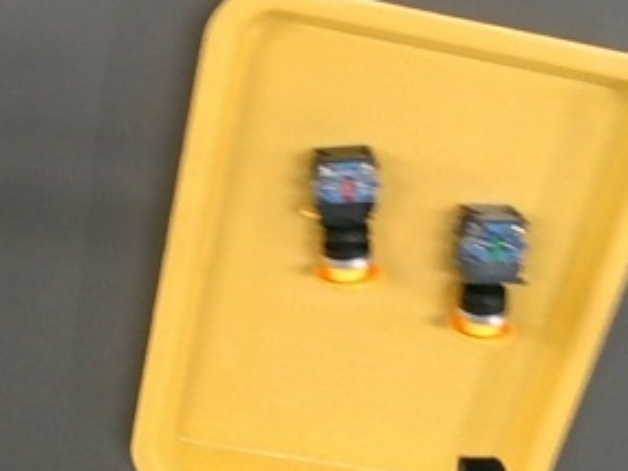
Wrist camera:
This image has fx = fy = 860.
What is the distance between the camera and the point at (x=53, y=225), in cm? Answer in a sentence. Seen from the camera, the point at (x=53, y=225) lies at a depth of 50.4 centimeters.
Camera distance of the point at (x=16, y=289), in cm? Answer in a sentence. The photo places the point at (x=16, y=289) at a depth of 51.9 centimeters.
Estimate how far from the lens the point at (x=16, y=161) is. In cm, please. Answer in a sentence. The point at (x=16, y=161) has a depth from the camera of 48.6 centimeters.
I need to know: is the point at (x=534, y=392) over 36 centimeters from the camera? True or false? True.
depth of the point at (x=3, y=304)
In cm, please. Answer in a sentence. The distance between the lens and the point at (x=3, y=304) is 52.2 centimeters.
